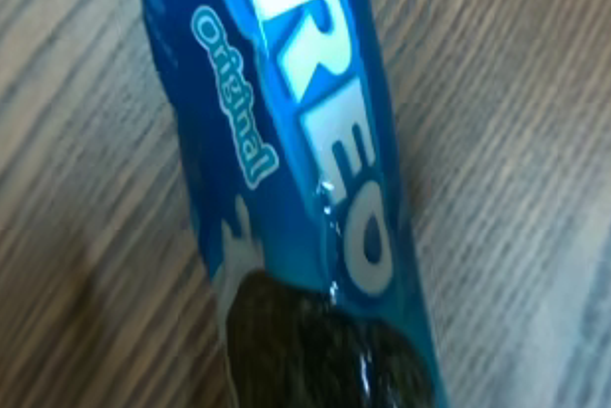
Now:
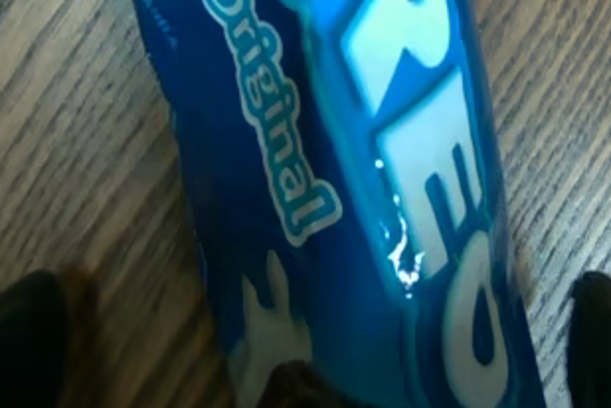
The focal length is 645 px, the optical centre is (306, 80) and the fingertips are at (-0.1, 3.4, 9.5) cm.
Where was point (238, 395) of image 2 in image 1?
[219, 304]
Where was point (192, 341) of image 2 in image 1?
[188, 282]
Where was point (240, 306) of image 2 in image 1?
[220, 239]
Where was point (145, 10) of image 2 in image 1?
[156, 41]
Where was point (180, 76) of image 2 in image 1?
[180, 84]
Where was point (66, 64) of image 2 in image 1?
[97, 81]
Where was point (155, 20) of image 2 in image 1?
[163, 48]
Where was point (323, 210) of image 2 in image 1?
[268, 163]
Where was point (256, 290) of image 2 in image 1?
[230, 226]
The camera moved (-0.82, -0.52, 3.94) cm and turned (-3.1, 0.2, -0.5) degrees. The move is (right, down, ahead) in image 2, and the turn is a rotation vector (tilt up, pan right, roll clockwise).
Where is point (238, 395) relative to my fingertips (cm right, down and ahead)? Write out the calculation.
In image 1: (219, 304)
Lens distortion: small
Without the rotation = (219, 304) rotated by (3.1, -0.2, 0.5) degrees = (216, 265)
Shift in y = 265 - 395 = -130 px
Pixels from centre = 265 - 80 = 185 px
Depth = (focal length * move down - pixels from centre * move ahead) / shift = (645 * (-0.52) - 185 * 3.94) / (-130) = (-335.4 - 728.9) / (-130) = -1064.3 / (-130) = 8.2 cm
Right of the camera = (x - centre x) * depth / focal length = (238 - 306) * 8.2 / 645 = -0.9 cm
Down from the camera = (y - centre y) * depth / focal length = (395 - 80) * 8.2 / 645 = 4.0 cm
From the fingertips = (right, down, depth) - fingertips = (-0.9, 4.0, 8.2) - (-0.1, 3.4, 9.5) = (-0.8, 0.6, -1.3) cm
Between the fingers? yes
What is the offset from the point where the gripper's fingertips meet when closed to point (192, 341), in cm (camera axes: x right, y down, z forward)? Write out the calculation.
In image 1: (188, 282)
Lens distortion: small
Without the rotation = (188, 282) rotated by (3.1, -0.2, 0.5) degrees = (186, 243)
Shift in y = 243 - 341 = -98 px
Pixels from centre = 243 - 80 = 163 px
Depth = (focal length * move down - pixels from centre * move ahead) / shift = (645 * (-0.52) - 163 * 3.94) / (-98) = (-335.4 - 642.22) / (-98) = -977.62 / (-98) = 10.0 cm
Right of the camera = (x - centre x) * depth / focal length = (192 - 306) * 10.0 / 645 = -1.8 cm
Down from the camera = (y - centre y) * depth / focal length = (341 - 80) * 10.0 / 645 = 4.0 cm
From the fingertips = (right, down, depth) - fingertips = (-1.8, 4.0, 10.0) - (-0.1, 3.4, 9.5) = (-1.7, 0.6, 0.5) cm
Between the fingers? yes
